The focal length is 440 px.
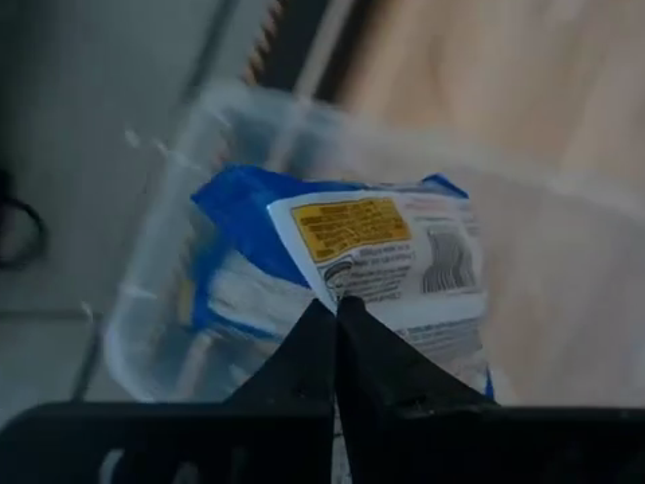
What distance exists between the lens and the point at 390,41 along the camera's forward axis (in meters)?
0.374

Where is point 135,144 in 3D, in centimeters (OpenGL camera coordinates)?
(-73.6, 38.1, -166.5)

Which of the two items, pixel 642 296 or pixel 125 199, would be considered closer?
pixel 642 296

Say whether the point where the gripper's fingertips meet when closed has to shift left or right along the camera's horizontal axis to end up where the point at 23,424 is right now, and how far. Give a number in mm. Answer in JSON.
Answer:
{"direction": "left", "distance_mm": 28}

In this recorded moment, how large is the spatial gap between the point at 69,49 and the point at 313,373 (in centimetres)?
236.1

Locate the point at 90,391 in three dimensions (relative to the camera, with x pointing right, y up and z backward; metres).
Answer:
(-0.890, -0.575, -1.607)

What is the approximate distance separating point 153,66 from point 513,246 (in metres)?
1.730

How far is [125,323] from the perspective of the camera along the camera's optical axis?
0.255 m

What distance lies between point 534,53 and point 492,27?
0.039 metres

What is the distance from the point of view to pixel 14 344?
182.0cm

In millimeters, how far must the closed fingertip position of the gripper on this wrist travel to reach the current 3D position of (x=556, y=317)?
244

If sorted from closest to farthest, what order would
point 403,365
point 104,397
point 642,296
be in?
1. point 403,365
2. point 642,296
3. point 104,397

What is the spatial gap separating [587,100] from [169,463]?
0.355 m

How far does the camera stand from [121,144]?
1.696m

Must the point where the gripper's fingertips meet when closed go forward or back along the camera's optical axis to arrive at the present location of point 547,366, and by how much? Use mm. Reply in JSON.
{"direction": "forward", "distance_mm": 187}

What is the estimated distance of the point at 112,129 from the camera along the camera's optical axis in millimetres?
1729

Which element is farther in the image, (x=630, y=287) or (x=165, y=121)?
(x=165, y=121)

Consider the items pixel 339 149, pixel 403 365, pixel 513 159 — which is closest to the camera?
pixel 403 365

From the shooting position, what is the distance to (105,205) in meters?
1.693

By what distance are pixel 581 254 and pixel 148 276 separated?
0.280 metres

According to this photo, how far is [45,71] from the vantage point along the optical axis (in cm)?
196.7

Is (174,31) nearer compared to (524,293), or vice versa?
(524,293)

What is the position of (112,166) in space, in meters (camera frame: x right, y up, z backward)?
(-0.847, 0.305, -1.703)

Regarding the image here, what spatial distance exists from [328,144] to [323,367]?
1.086ft

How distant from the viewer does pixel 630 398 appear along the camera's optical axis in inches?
10.89

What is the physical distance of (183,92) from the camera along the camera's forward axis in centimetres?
159.7

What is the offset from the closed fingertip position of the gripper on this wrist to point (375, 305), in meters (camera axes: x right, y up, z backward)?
(0.009, 0.003, -0.006)
